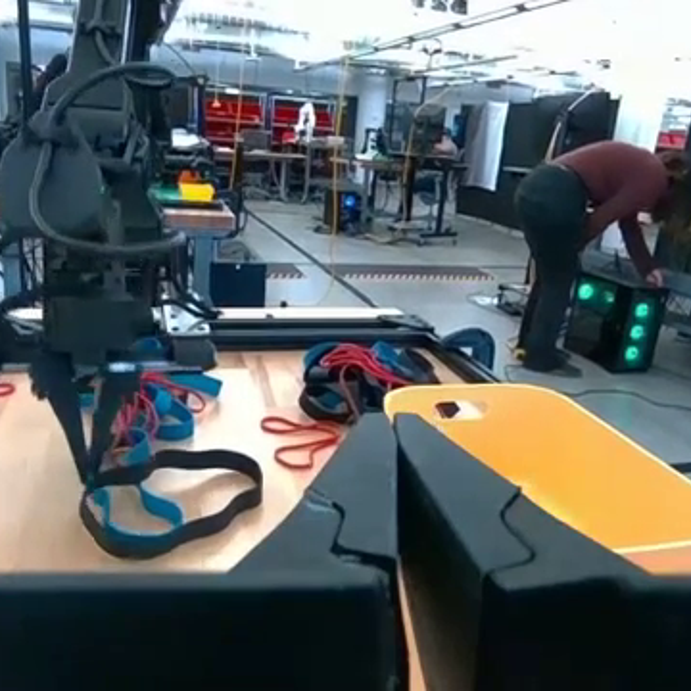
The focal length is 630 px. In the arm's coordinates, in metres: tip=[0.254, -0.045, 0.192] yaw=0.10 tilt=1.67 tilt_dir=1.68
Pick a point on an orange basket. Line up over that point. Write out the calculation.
Orange basket: at (582, 471)
Going straight down, the gripper lands: below the image
Offset right in the image ≈ 0.185 m
Offset up in the image ≈ 0.302 m
Image right, in the arm's axes = (cos(yaw), sin(yaw)) = (cos(0.10), sin(0.10)) = (0.995, 0.100)
Image up, in the arm's axes = (-sin(yaw), cos(yaw)) = (-0.100, 0.995)
Move = offset right · image right + offset up · image up = 0.185 · (0.995, 0.100) + 0.302 · (-0.100, 0.995) = (0.154, 0.319) m
Target = tip + move = (0.254, -0.045) + (0.154, 0.319) = (0.408, 0.274) m
Length of the move = √(0.154² + 0.319²) = 0.354 m
Already lined up (within 0.02 m)? 0.354 ≥ 0.02, so no
